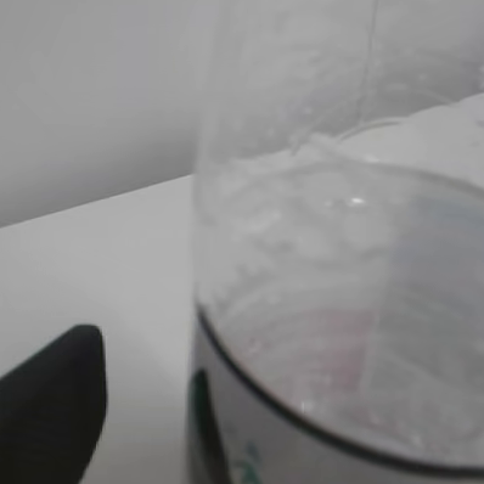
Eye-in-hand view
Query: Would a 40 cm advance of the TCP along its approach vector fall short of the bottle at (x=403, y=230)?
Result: no
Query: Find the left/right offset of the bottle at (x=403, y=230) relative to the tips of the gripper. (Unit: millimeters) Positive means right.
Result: 53
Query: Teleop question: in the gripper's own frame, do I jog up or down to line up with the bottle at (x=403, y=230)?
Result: down
